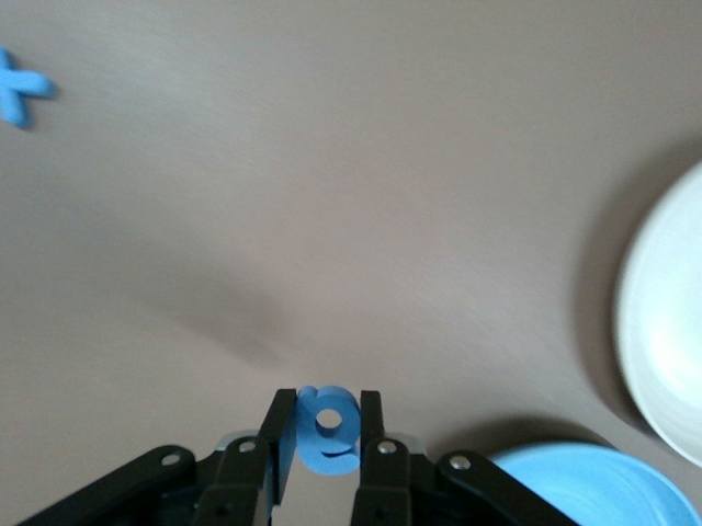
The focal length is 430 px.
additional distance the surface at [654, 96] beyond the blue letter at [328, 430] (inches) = 3.6
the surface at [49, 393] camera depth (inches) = 8.9
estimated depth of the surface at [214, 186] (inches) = 8.9
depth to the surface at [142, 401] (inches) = 9.1
